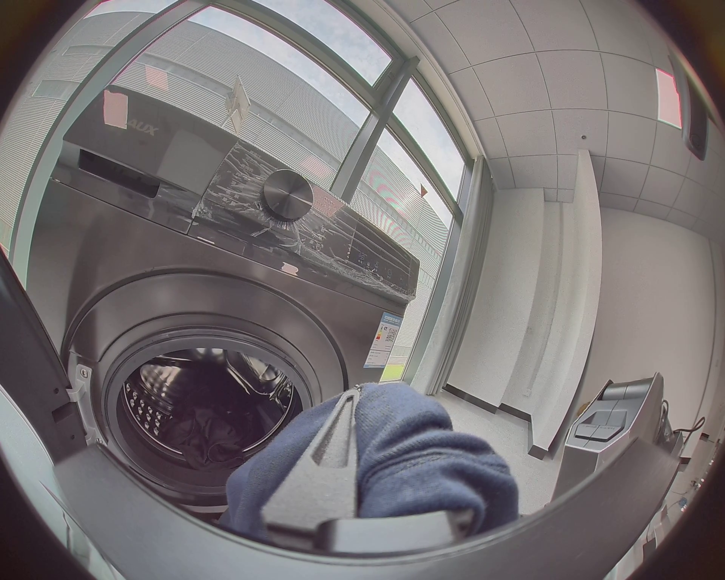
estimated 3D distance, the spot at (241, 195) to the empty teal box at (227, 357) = not found
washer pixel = (189, 242)
